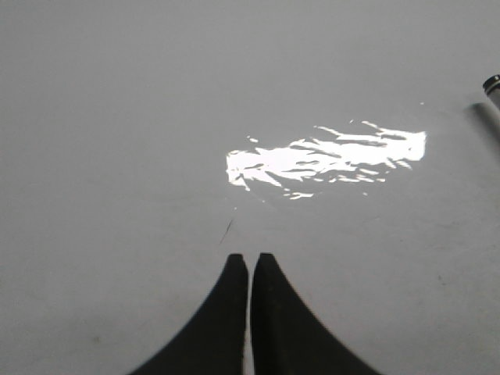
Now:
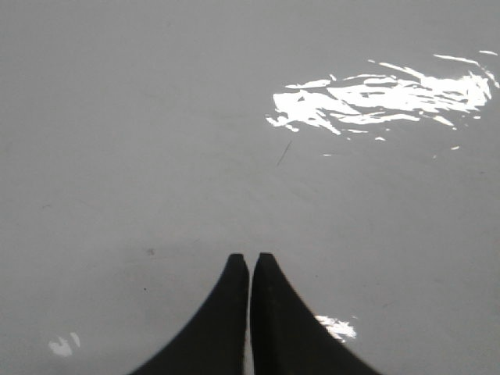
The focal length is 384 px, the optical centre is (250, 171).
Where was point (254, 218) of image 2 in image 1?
[200, 300]
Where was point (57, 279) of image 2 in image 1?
out of view
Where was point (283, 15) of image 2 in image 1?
[219, 102]
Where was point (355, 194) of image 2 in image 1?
[295, 267]
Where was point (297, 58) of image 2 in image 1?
[233, 140]
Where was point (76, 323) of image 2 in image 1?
out of view
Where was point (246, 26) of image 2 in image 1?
[185, 113]
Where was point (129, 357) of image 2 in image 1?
out of view
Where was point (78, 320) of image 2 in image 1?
out of view
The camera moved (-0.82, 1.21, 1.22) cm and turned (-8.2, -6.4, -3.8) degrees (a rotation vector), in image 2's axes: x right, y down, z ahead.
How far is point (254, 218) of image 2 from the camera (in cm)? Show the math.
In image 1: (200, 300)
Lens distortion: small
Corrected for the turn = (200, 300) rotated by (8.2, 6.4, 3.8) degrees = (238, 238)
Parallax in y = 238 - 218 = 20 px
Pixels from centre = 238 - 171 = 67 px
Depth = (focal length * move down - pixels from centre * move ahead) / parallax = (384 * 1.21 - 67 * 1.22) / 20 = (464.64 - 81.74) / 20 = 382.9 / 20 = 19.1 cm
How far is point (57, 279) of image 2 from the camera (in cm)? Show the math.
In image 1: out of view, so can't triangulate
Depth by eye: about 18.5 cm
